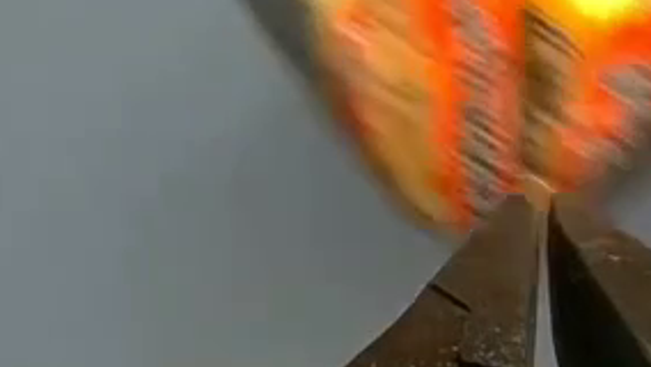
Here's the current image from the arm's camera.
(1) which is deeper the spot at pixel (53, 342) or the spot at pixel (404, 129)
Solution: spot at pixel (53, 342)
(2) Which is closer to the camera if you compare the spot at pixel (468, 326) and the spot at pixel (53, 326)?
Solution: spot at pixel (468, 326)
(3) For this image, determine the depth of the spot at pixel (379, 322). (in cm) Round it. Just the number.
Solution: 27
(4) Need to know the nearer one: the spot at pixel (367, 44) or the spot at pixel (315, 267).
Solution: spot at pixel (367, 44)
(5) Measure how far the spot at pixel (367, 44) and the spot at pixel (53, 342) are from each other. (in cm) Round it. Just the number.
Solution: 18
